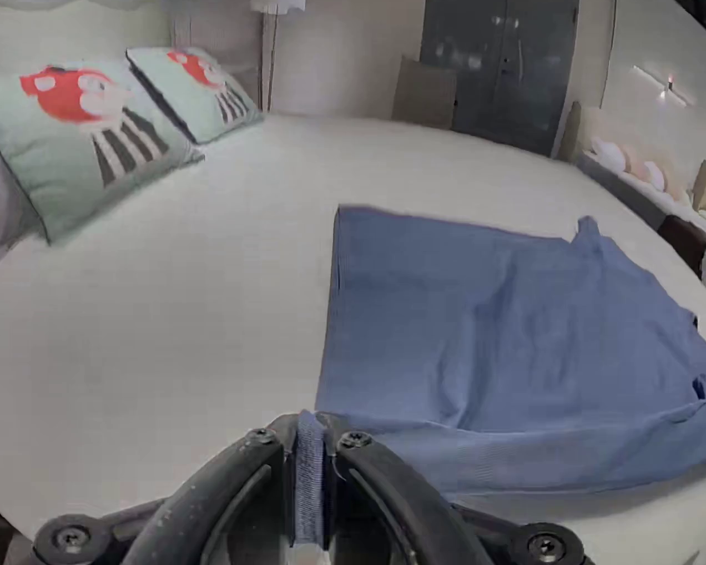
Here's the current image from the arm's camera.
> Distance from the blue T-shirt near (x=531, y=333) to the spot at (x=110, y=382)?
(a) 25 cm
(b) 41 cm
b
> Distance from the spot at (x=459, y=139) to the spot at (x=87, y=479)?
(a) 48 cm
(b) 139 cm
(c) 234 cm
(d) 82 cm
b
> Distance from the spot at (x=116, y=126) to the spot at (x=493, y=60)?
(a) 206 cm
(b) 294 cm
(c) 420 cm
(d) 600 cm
b
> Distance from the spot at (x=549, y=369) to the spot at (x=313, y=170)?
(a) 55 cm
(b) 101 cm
a
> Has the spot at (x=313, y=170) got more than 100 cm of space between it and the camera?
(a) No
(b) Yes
a
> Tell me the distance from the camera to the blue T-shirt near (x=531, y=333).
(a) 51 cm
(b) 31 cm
b
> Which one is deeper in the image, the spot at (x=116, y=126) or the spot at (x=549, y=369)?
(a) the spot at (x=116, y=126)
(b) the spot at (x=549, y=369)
a
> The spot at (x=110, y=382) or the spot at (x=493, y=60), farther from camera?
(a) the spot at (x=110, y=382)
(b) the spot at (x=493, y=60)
b
